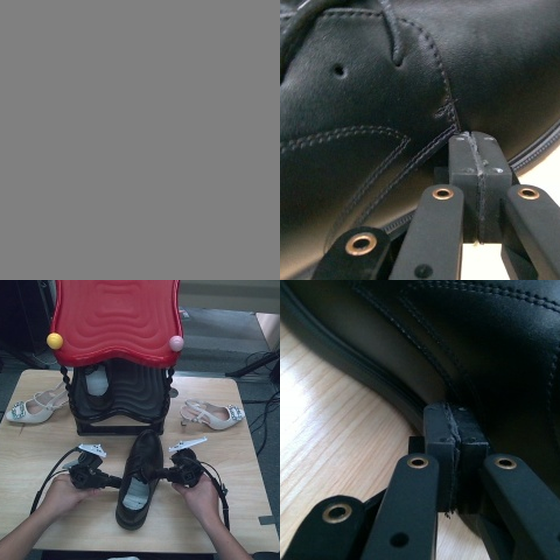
### Report the depth value at the point at [302, 96]. [millimetres] Format: JSON
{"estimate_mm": 105}

### Find the distance between the point at [539, 16] and the camera. [millimetres] Format: JSON
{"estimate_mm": 108}

### Which one is less deep in the scene, the point at [505, 98] or the point at [300, 142]? Format: JSON
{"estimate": "point at [300, 142]"}

### From the camera's point of view, which is nearer: the point at [306, 75] or the point at [359, 232]? Format: JSON
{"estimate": "point at [359, 232]"}

### How far does the camera sit from the point at [376, 142]? [millimetres] Format: JSON
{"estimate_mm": 98}

### Based on this photo, what's the distance between the point at [359, 232] and the point at [539, 16]? [millimetres] Format: JSON
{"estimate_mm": 113}

